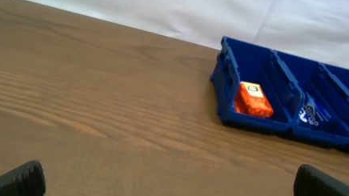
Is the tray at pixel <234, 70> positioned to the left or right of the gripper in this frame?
right
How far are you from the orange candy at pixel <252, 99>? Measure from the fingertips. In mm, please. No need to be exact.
322
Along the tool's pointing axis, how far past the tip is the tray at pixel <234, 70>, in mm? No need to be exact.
282
